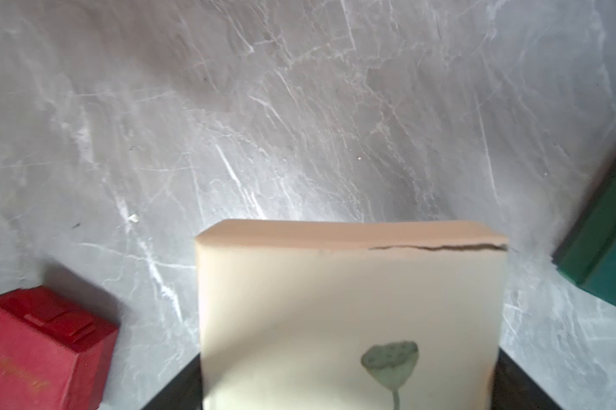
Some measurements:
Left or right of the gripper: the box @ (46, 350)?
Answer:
left
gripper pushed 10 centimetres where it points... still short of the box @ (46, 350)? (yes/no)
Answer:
No
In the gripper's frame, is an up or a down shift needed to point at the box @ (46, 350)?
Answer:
Down
